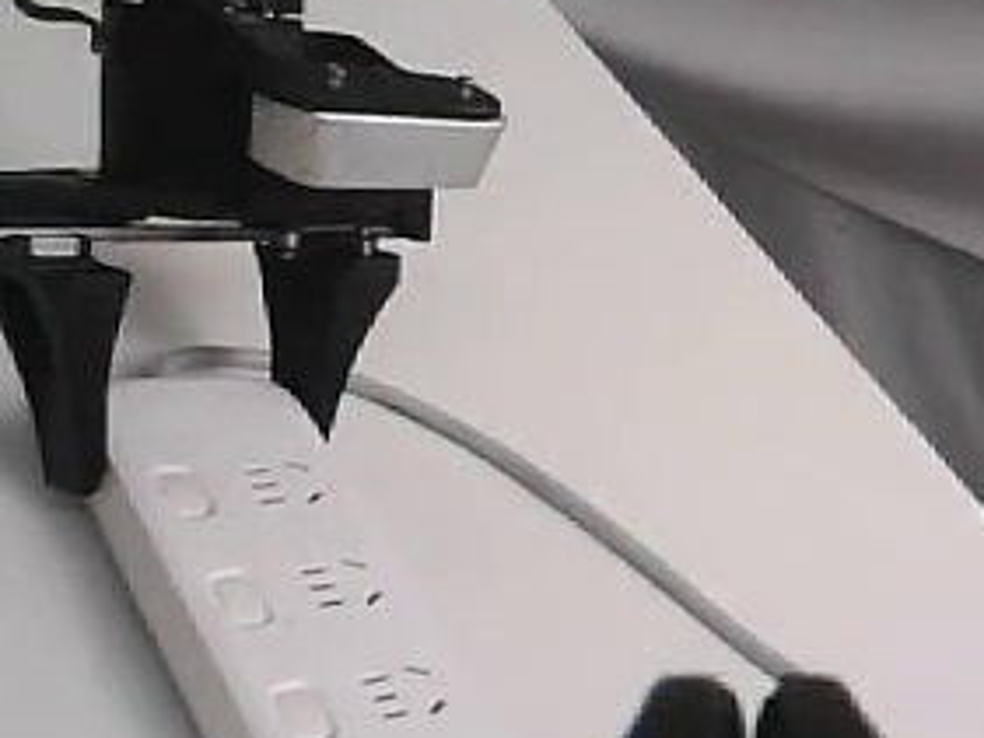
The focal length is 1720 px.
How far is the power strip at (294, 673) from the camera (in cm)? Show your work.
True size: about 7.3 cm
Edge pixels: (196, 723), (422, 611)
Size in the image = sqrt((422 - 196)^2 + (723 - 611)^2) = 252 px
Depth = focal length * true size / size in the image = 1720 * 7.3 / 252 = 49.8 cm
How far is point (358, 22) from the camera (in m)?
0.843
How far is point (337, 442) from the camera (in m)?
0.600
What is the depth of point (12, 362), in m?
0.557
